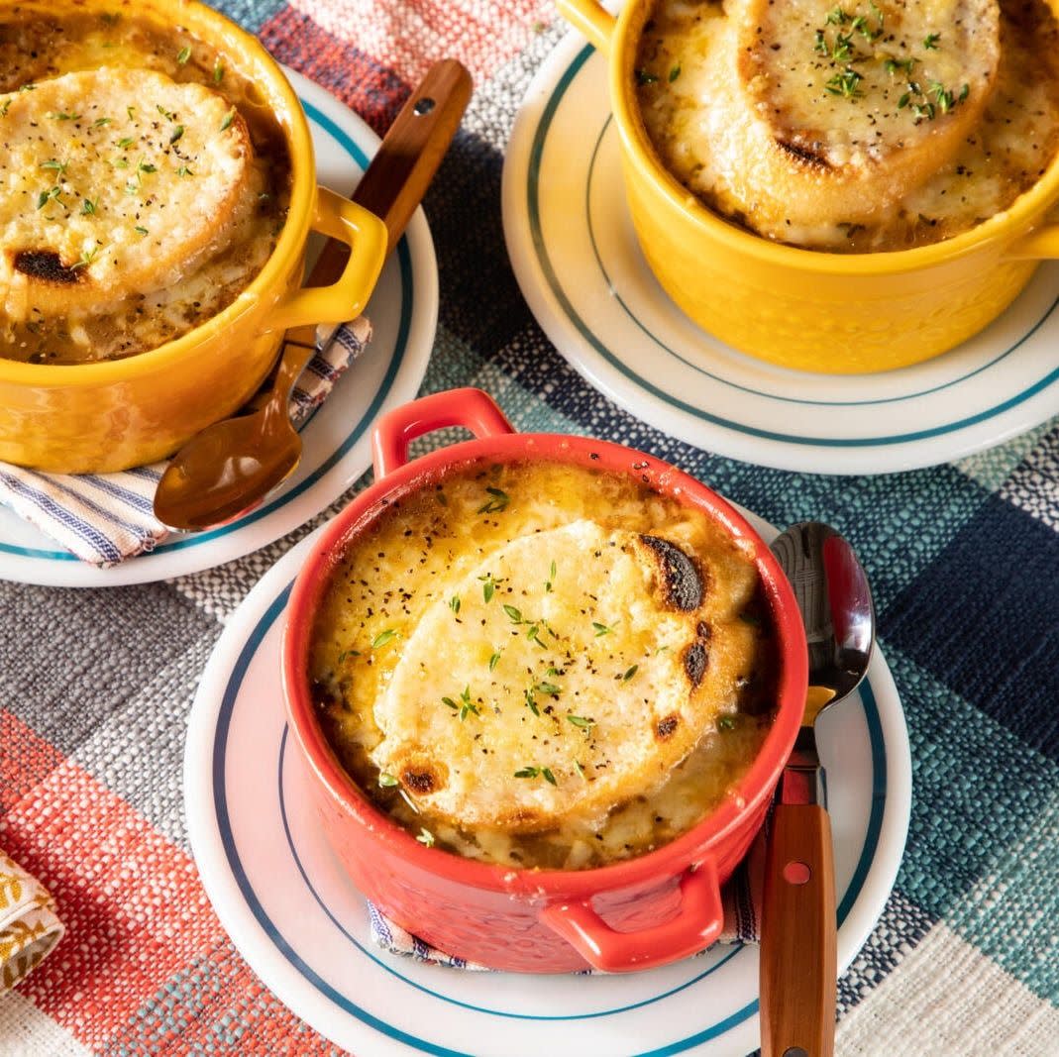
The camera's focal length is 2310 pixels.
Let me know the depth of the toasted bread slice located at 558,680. Roughly 552 mm.
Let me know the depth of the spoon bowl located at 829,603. Roughly 627 mm.
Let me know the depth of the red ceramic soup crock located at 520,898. Roughly 526 mm.
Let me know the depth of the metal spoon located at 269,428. Roughly 657 mm.
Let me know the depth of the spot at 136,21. Roughly 653 mm.
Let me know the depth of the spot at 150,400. Roughly 626 mm.
